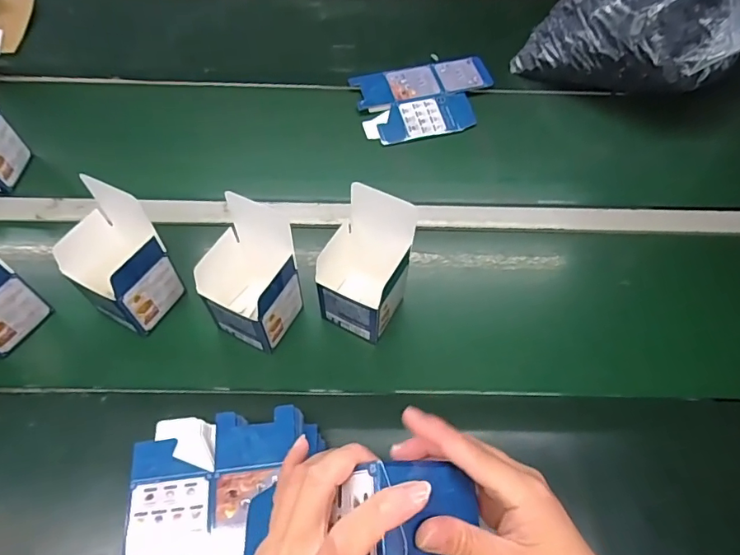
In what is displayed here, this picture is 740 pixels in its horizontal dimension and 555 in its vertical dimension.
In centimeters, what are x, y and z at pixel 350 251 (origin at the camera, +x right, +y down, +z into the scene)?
(-2.4, -3.2, 59.6)

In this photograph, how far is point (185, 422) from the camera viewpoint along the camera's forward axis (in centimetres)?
50.1

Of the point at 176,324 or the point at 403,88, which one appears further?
the point at 403,88

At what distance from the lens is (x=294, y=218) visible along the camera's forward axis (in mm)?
709

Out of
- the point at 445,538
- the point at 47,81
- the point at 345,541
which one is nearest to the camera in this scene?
the point at 345,541

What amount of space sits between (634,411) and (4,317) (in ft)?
2.404

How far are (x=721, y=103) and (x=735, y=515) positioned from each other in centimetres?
65.2

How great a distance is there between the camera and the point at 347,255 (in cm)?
60.3

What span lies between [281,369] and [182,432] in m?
0.140

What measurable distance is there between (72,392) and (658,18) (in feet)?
3.116

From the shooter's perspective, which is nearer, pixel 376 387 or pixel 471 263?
pixel 376 387

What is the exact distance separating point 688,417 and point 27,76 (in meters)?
1.087

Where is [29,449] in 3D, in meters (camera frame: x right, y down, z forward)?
(-0.376, 0.190, 0.541)

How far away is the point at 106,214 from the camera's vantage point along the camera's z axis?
0.563 metres

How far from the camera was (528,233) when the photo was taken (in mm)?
695

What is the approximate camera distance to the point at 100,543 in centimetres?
51.0

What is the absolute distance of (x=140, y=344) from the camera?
2.007 feet

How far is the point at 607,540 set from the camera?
20.58 inches

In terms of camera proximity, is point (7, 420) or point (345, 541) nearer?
point (345, 541)

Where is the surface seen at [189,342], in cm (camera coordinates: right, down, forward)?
(-22.5, 8.1, 61.3)

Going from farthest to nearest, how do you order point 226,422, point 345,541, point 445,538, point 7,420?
point 7,420 > point 226,422 > point 445,538 > point 345,541

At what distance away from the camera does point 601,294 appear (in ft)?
2.173

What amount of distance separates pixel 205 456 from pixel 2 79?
73.0 centimetres
